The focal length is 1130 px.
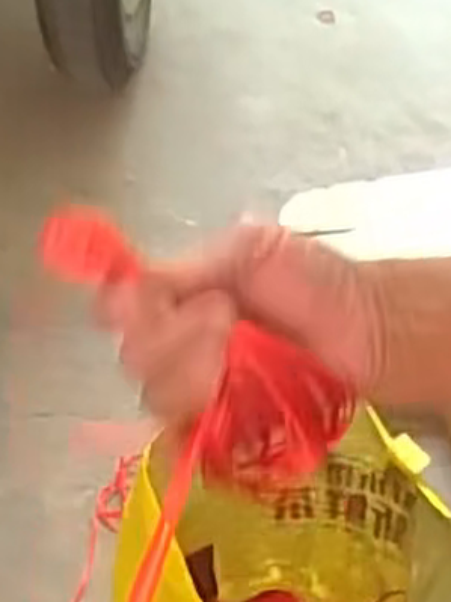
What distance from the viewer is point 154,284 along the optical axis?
1.454 feet

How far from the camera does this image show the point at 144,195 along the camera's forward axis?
1223 mm

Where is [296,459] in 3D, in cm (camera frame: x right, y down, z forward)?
(3.1, 7.0, 49.4)

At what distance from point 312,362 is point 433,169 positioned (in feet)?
2.52

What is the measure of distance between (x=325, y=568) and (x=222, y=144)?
0.57 m

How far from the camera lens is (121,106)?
1347 mm

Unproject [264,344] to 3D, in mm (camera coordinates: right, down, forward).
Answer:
(16, 18, 465)

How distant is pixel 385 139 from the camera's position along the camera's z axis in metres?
1.29

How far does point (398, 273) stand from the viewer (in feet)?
1.62

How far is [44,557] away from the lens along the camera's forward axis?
35.55 inches

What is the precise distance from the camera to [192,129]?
1284mm

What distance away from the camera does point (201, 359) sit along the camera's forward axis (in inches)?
16.98

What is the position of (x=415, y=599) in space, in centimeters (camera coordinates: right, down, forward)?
(12.0, 18.9, 70.8)

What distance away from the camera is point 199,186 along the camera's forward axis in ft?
4.03
